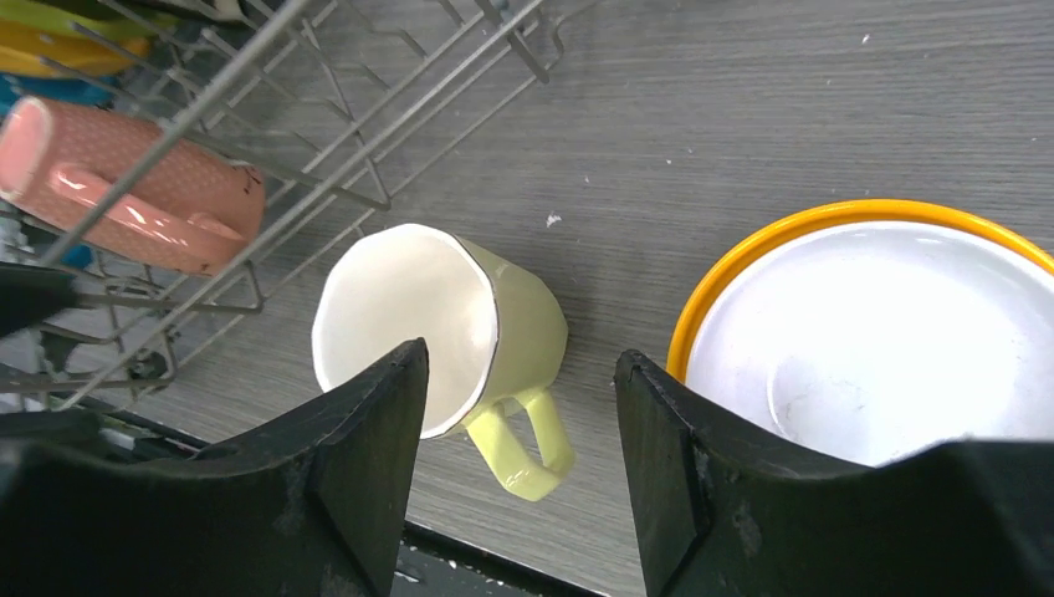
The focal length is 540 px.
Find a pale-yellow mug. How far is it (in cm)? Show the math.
Location: (419, 285)
Edge pixels: (328, 277), (553, 400)
Apparent span = √((553 − 328)² + (400 − 277)²) = 256 px
Real span ≈ 11.4 cm
Distance from the camera = focal length × real span / apparent span = 540 × 11.4 / 256 = 24.0 cm
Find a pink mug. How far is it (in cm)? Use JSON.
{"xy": [180, 224], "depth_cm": 26.2}
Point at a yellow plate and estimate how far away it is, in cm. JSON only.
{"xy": [861, 210], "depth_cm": 17.0}
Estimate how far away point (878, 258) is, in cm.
16.3
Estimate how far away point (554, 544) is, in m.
0.286
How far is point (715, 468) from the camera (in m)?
0.072
